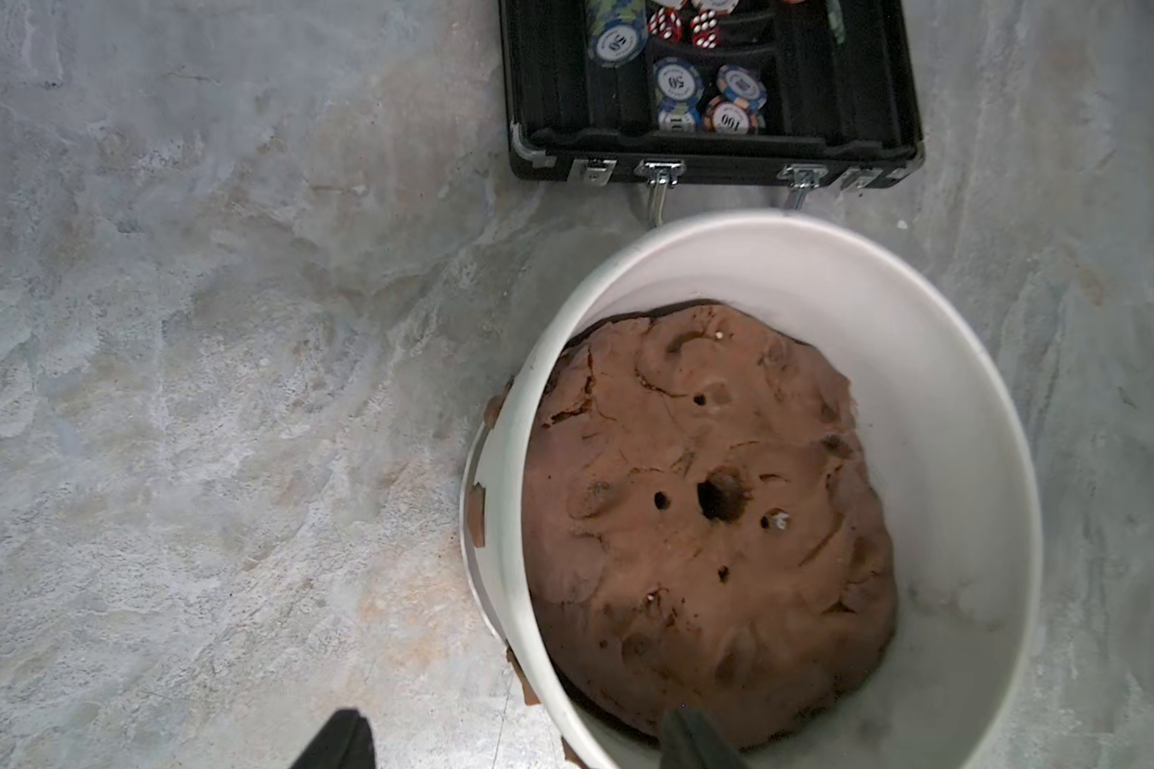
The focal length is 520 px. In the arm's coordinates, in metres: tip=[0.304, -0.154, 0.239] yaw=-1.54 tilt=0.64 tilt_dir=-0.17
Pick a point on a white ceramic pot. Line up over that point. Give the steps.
White ceramic pot: pixel (886, 751)
Spot straight below the gripper: (464, 587)
Error right in the image ≈ 0.148 m
Error up in the image ≈ -0.042 m
Image right, in the arm's axes = (cos(yaw), sin(yaw)) = (cos(-1.54), sin(-1.54)) = (0.031, -1.000)
Image up, in the arm's axes = (-sin(yaw), cos(yaw)) = (1.000, 0.031)
Move = error right × image right + error up × image up = 0.148 × (0.031, -1.000) + (-0.042) × (1.000, 0.031) = (-0.037, -0.149) m
Target = tip + move = (0.304, -0.154) + (-0.037, -0.149) = (0.267, -0.303) m
Distance to move = √((-0.037)² + (-0.149)²) = 0.154 m
Lined up to begin with (within 0.02 m)? 0.154 ≥ 0.02, so no
